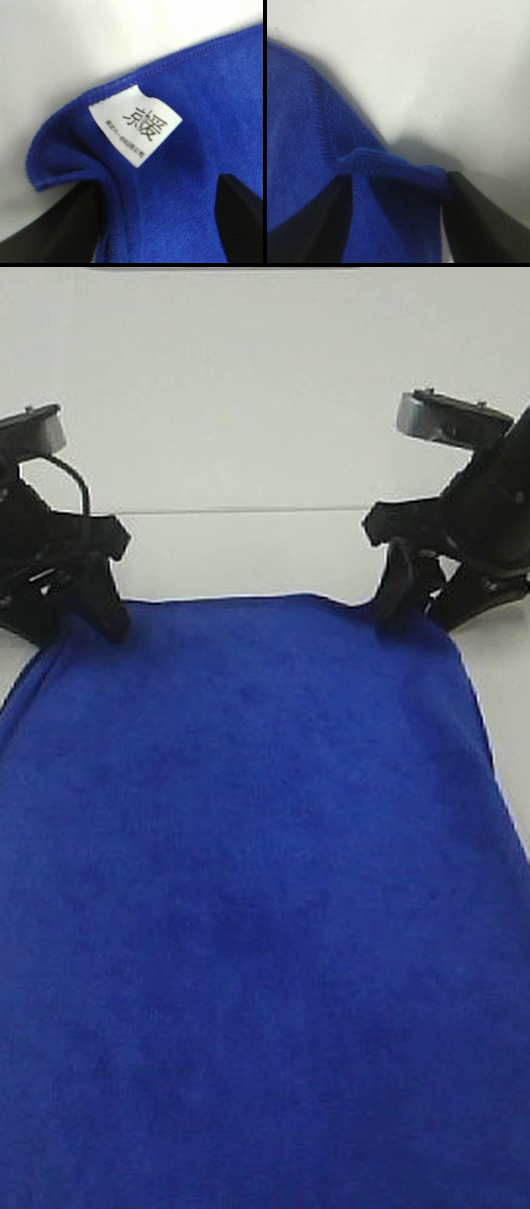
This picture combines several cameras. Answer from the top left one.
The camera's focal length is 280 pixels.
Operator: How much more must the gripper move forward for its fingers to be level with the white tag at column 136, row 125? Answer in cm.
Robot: 0.9 centimeters
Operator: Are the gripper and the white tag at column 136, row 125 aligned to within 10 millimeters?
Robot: nope
